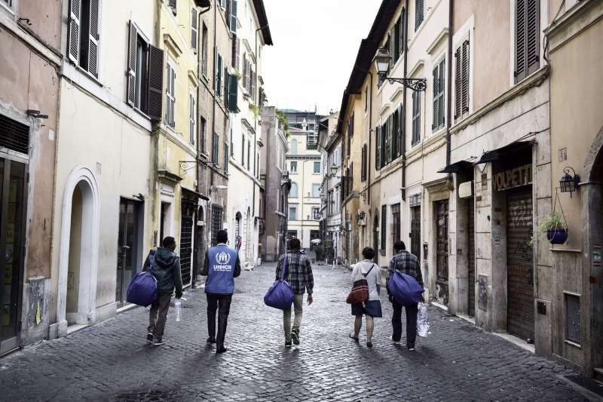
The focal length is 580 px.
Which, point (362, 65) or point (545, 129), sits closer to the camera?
point (545, 129)

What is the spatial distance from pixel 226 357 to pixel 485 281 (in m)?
5.16

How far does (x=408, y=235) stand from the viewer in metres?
17.2

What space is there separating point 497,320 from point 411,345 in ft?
7.49

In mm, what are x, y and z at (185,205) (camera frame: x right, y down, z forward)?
(-3501, 136, 17547)

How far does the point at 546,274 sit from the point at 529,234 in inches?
52.0

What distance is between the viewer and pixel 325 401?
5859 mm

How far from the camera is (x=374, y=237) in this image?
24578mm

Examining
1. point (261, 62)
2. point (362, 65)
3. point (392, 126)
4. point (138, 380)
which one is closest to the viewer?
point (138, 380)

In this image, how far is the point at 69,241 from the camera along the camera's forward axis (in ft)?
33.1

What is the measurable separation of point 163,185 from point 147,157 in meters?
1.16

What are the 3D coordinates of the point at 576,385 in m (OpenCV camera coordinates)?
(3.05, 2.05, 6.47)

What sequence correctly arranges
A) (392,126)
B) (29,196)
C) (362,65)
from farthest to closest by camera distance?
(362,65) > (392,126) > (29,196)

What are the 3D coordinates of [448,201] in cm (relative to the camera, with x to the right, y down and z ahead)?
(341, 0, 1356)

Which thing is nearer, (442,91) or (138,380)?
(138,380)

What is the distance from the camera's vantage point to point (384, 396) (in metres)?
6.11

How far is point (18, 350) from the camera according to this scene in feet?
25.2

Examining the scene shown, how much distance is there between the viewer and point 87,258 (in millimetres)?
10398

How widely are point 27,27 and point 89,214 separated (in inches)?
147

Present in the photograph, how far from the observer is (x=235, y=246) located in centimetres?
2752

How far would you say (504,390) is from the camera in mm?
6441

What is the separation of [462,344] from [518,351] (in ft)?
2.89

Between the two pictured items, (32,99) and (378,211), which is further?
(378,211)
